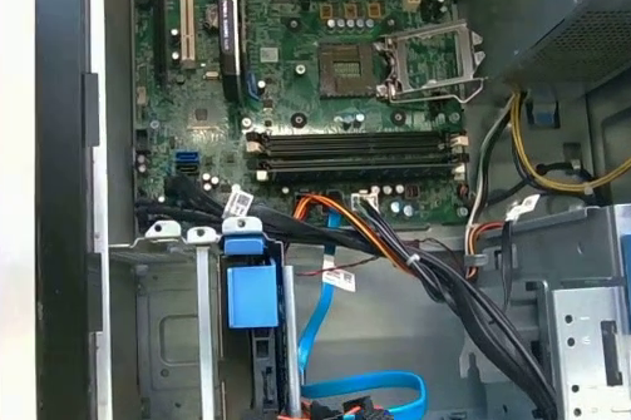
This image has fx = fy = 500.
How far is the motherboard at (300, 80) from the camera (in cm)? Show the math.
Physical size ≈ 23.5 cm
Endpoints: (136, 80), (459, 80)
Size in pixels = 459 - 136 = 323 px
Depth = focal length · physical size / size in pixels = 500 · 23.5 / 323 = 36.4 cm
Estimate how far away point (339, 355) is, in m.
0.373
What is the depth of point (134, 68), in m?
0.364
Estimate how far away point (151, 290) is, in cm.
36.5
